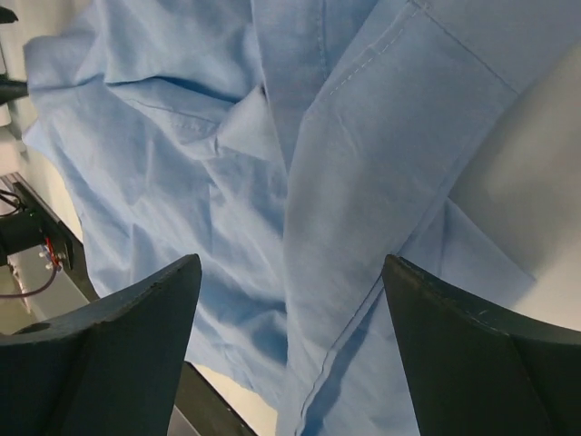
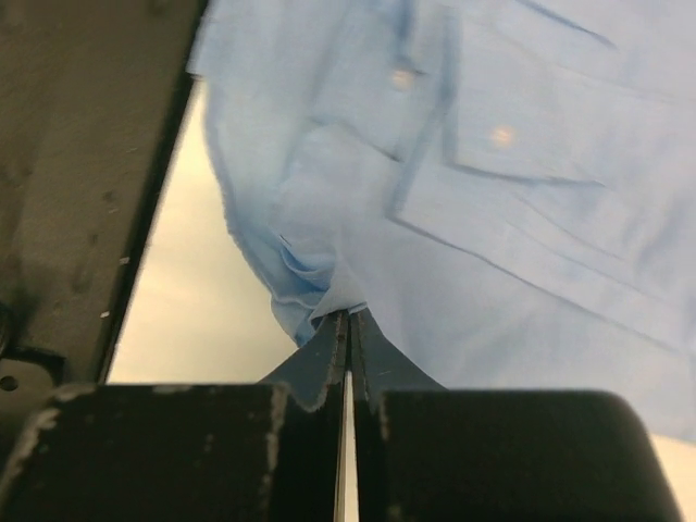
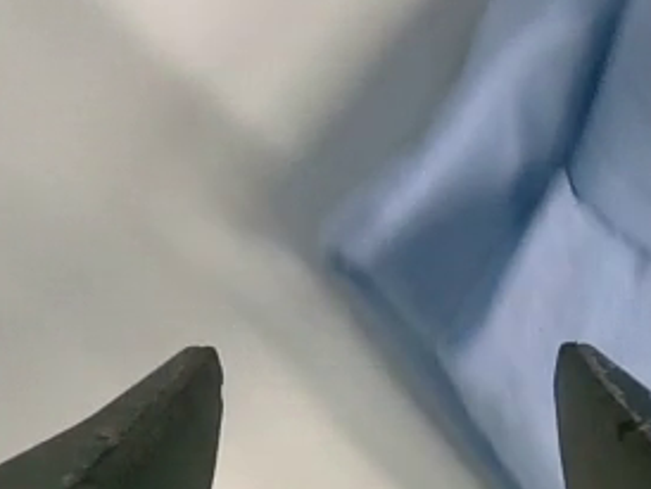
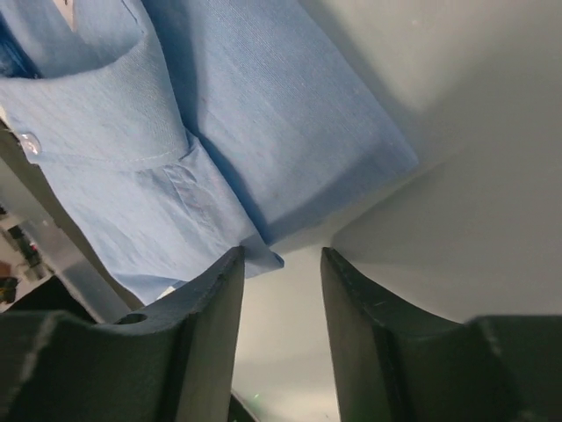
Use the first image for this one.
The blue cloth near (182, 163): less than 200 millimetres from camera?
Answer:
No.
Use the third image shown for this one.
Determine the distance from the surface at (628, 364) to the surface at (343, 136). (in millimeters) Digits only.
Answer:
89
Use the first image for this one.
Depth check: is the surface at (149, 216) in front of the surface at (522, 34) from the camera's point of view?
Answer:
No.
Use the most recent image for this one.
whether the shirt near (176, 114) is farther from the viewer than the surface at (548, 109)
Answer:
Yes.
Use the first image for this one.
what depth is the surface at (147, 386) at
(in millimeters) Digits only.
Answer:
97
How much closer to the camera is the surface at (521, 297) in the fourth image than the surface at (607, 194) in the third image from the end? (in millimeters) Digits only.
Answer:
120
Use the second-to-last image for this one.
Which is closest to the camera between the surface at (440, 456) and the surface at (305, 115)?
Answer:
surface at (305, 115)
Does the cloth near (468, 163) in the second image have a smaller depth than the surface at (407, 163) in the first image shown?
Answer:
No.
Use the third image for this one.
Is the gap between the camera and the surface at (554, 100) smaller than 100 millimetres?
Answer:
No.
